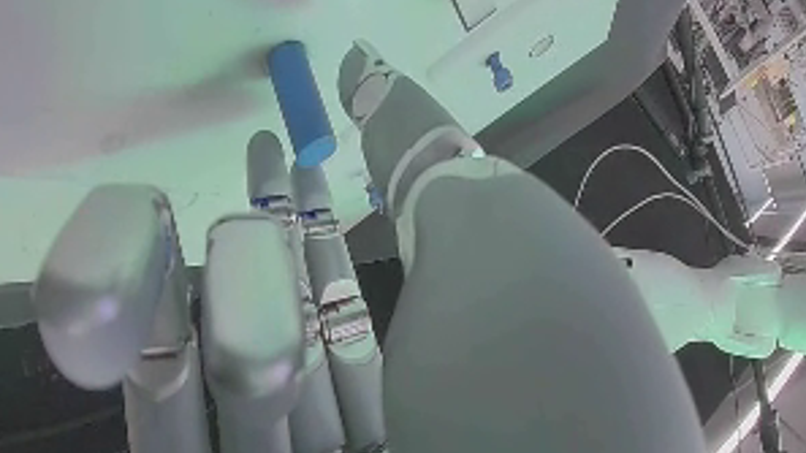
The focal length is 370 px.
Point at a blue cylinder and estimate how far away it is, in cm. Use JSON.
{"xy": [291, 74], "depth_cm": 12.9}
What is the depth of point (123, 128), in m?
0.13
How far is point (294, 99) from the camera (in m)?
0.13
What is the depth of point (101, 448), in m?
0.52
